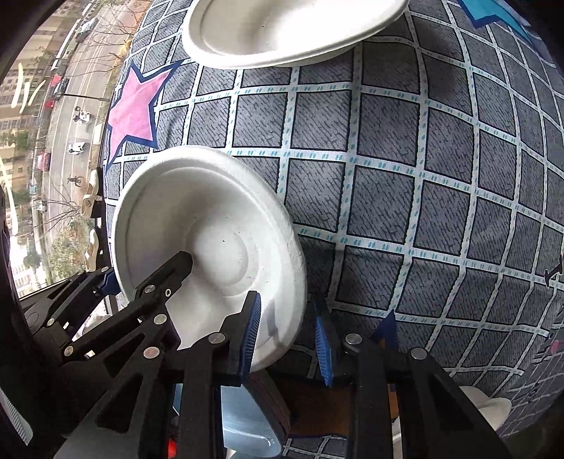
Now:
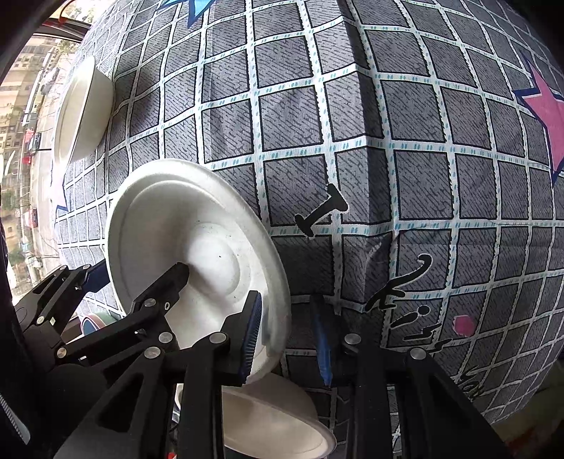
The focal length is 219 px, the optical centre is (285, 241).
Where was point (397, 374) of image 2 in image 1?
on the gripper
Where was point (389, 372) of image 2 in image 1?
on the gripper
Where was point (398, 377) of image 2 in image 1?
on the gripper
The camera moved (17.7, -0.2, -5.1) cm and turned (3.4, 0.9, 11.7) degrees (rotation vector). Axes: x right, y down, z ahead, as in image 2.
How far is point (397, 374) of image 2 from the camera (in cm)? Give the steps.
Match in image 1: it moves with the camera, so can't triangulate
Depth: about 5.6 cm
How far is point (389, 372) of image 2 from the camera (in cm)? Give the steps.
Match in image 1: it moves with the camera, so can't triangulate
Depth: about 5.7 cm
